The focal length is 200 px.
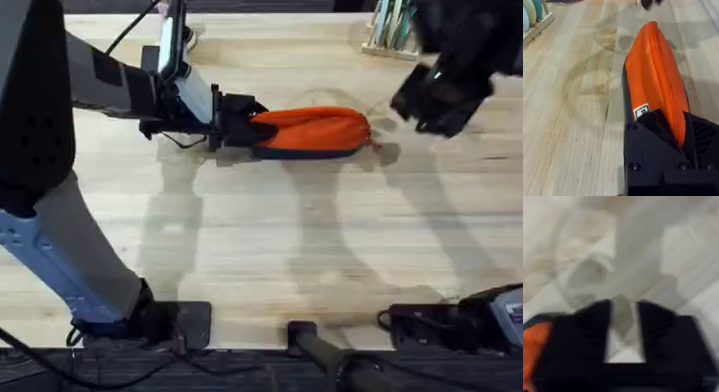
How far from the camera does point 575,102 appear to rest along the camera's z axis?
0.296 metres

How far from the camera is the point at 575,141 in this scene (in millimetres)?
251

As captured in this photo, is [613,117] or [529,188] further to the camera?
[613,117]

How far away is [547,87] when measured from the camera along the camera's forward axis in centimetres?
31.9

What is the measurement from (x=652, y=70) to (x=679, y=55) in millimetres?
194

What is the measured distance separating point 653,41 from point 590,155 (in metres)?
0.153

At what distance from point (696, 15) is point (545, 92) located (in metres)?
0.399

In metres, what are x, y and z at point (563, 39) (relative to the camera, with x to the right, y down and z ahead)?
(-0.120, -0.122, 0.416)

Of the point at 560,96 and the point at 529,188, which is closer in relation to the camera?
the point at 529,188

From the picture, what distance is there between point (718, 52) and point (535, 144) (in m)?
0.351

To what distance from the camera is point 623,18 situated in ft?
1.572

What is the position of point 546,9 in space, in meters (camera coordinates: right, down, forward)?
(-0.169, -0.202, 0.453)

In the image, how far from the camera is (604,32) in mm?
432

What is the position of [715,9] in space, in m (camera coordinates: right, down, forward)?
(0.242, -0.226, 0.509)

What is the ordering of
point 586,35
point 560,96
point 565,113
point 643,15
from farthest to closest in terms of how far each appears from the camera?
point 643,15 → point 586,35 → point 560,96 → point 565,113

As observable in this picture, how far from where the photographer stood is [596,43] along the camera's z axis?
1.325 feet

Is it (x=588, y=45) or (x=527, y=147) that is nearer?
(x=527, y=147)

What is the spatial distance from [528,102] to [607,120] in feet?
0.409

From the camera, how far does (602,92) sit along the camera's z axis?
310 millimetres

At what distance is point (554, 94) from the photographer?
307 millimetres

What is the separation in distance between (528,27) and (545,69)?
0.385ft

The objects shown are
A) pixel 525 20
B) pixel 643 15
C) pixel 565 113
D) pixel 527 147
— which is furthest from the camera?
pixel 643 15

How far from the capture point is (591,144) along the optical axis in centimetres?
24.8
